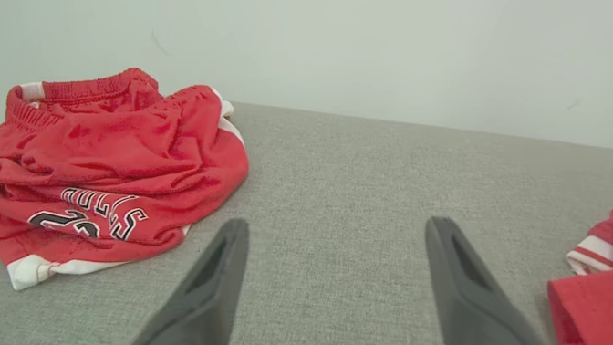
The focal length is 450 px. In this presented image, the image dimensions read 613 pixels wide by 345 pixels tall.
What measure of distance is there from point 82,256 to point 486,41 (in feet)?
1.75

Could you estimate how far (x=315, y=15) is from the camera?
591 millimetres

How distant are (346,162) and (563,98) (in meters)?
0.40

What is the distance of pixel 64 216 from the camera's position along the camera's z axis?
256 millimetres

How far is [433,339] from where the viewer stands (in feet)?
0.68

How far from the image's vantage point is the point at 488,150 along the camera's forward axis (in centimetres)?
40.6

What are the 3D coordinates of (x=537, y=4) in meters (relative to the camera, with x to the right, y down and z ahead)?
(0.289, -0.210, 0.546)

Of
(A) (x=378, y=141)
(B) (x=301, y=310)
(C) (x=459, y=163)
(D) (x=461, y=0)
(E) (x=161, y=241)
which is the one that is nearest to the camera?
(B) (x=301, y=310)

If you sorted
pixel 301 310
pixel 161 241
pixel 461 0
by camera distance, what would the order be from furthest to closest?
pixel 461 0, pixel 161 241, pixel 301 310

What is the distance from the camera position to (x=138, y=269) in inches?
9.61

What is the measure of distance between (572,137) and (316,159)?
0.45 metres

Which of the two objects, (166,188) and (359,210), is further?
(359,210)

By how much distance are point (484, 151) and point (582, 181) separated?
0.281 feet

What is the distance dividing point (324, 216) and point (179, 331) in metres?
0.22

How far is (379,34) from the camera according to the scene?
58.8 cm

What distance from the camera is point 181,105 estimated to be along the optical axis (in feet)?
1.22

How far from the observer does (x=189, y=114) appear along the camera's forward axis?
0.36 m

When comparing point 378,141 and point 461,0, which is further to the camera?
point 461,0

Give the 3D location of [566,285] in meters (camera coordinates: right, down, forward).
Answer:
(0.135, 0.058, 0.213)

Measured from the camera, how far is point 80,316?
218 millimetres

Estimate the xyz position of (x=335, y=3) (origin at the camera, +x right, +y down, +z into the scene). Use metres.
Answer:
(0.039, -0.216, 0.581)

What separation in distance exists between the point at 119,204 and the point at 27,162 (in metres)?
0.09
